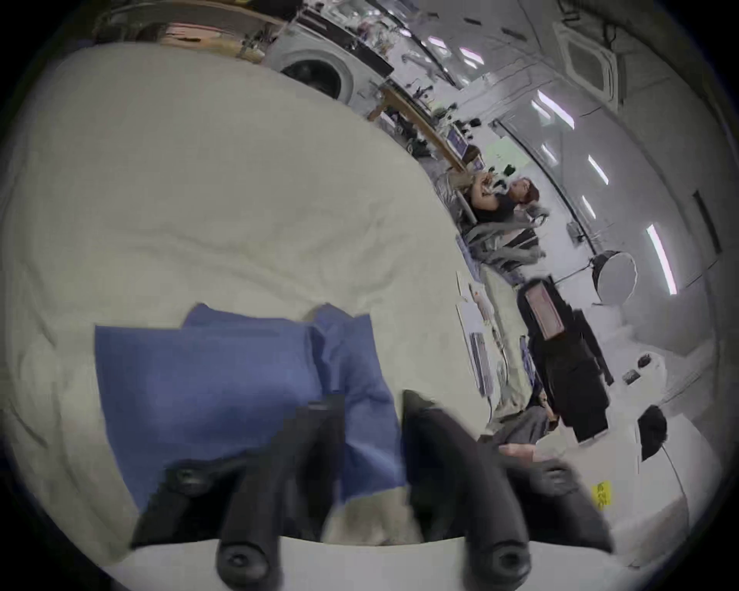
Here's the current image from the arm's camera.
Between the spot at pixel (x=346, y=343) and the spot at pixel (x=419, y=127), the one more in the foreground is the spot at pixel (x=346, y=343).
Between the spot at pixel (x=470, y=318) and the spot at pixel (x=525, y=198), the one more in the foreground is the spot at pixel (x=470, y=318).
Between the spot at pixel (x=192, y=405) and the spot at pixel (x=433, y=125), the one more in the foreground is the spot at pixel (x=192, y=405).
